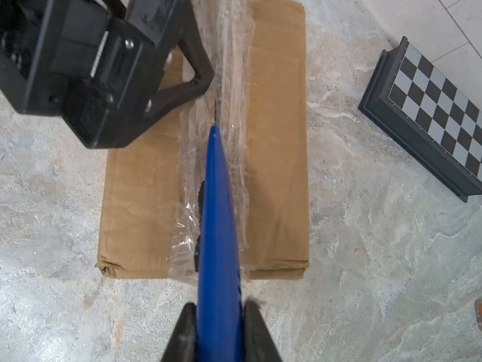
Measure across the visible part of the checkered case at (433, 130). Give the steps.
True size ≈ 13.2 cm
Edges: (411, 154), (466, 96)
Apparent size = √((466 - 411)² + (154 - 96)²) = 80 px
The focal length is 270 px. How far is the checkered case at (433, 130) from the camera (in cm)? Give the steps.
Depth = focal length · true size / apparent size = 270 · 13.2 / 80 = 44.5 cm
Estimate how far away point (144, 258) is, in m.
0.15
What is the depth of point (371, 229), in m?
0.39
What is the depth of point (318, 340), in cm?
33.9
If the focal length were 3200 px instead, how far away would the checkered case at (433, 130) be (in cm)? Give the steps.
Depth = focal length · true size / apparent size = 3200 · 13.2 / 80 = 528.0 cm
